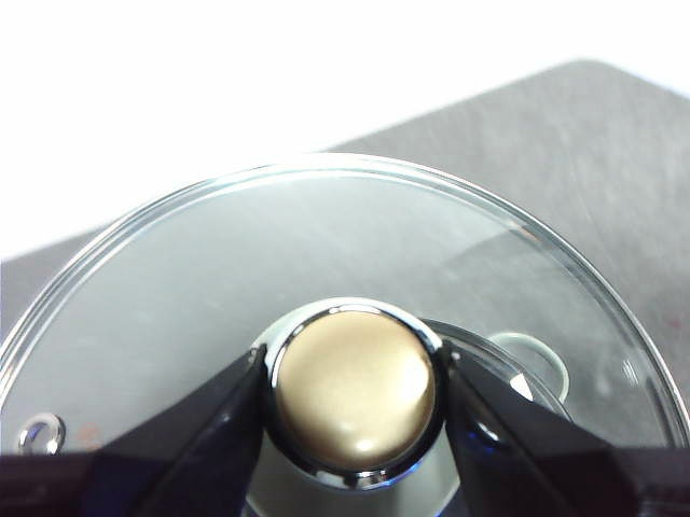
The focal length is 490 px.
<question>What's the z-distance of point (397, 247) from the camera in centimetres? Round it. Just the number.</question>
<answer>62</answer>
<question>How far does point (327, 86) lie from the point of view of this shot in centimetres? Round it. Just the number.</question>
<answer>75</answer>
<question>So how far away from us is point (388, 321) in this picture in centimetres? Round it. Just the number.</question>
<answer>12</answer>
<question>Estimate how far from the lens point (153, 52) is. [centimetres] Round it. Just the number.</question>
<answer>60</answer>
<question>Please give distance of point (477, 88) from point (283, 170). [centimetres] Round it. Just the number.</question>
<answer>71</answer>
